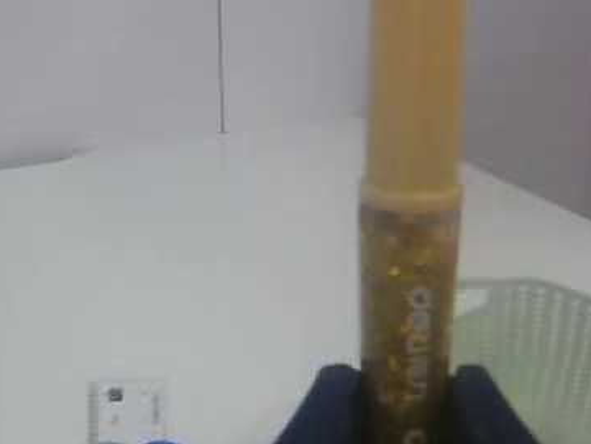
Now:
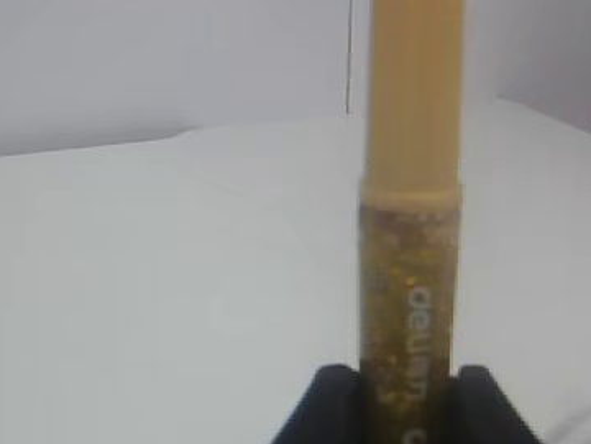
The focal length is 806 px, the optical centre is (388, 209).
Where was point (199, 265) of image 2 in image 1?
[88, 272]
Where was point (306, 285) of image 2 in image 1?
[176, 285]
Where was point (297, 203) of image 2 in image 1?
[174, 217]
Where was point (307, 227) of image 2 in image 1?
[181, 237]
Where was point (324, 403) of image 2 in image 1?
on the gripper
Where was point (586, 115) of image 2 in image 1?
hidden
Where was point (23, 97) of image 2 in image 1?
out of view
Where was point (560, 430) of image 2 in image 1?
hidden
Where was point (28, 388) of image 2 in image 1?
out of view
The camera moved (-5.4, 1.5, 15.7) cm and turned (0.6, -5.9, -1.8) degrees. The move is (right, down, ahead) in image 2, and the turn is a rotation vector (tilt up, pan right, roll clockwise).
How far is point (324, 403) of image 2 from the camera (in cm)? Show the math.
Same point in image 1: it moves with the camera, so can't triangulate
Depth ~ 10.3 cm
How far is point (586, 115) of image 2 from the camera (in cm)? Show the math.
Same point in image 1: hidden, so can't triangulate
Depth ~ 108.2 cm
